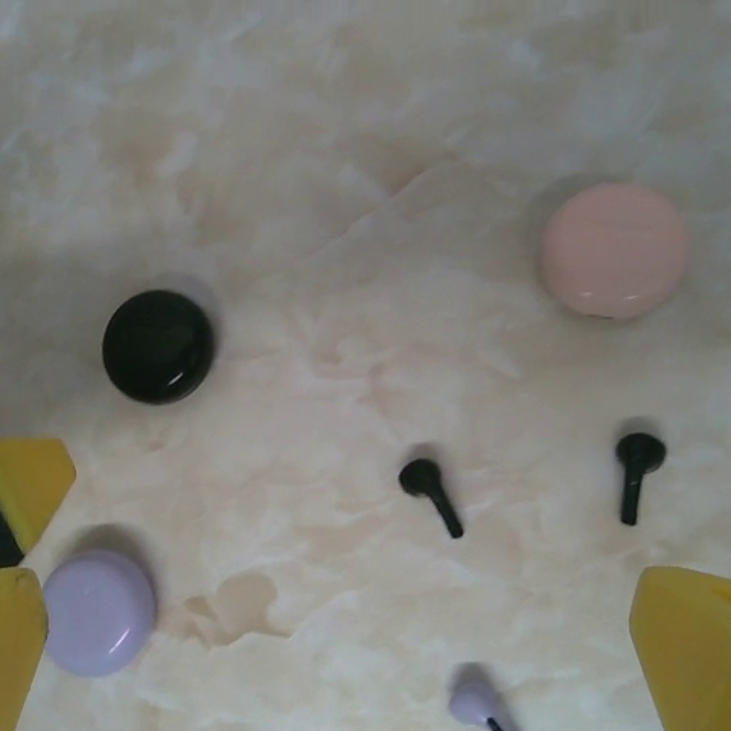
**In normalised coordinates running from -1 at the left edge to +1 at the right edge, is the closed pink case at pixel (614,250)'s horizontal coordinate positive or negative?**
positive

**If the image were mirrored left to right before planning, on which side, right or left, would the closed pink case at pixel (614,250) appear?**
left

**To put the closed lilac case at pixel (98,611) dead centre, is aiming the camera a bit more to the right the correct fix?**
no

